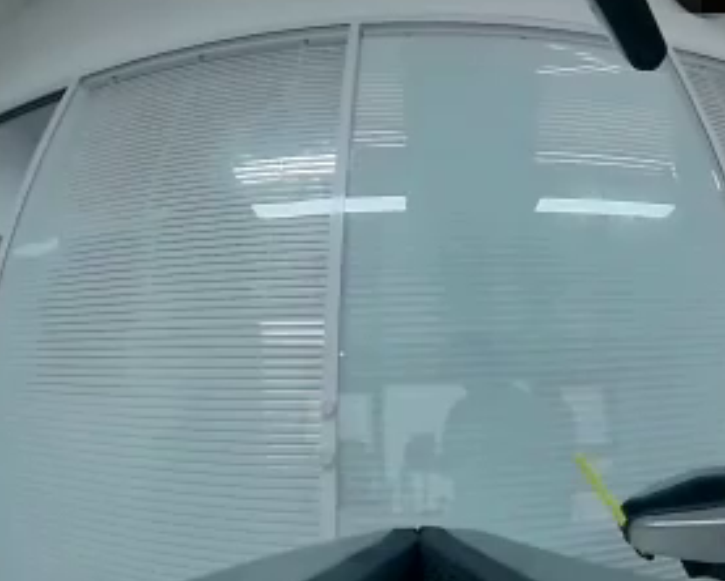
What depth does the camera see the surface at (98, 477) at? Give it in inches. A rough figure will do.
Maybe 32 in.

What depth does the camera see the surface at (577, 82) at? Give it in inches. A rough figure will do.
Maybe 42 in.

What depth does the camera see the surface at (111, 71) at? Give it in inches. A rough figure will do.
Maybe 54 in.

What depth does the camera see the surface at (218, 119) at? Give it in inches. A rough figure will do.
Maybe 46 in.

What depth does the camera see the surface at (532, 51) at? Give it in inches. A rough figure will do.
Maybe 45 in.

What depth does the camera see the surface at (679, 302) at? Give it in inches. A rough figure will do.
Maybe 30 in.

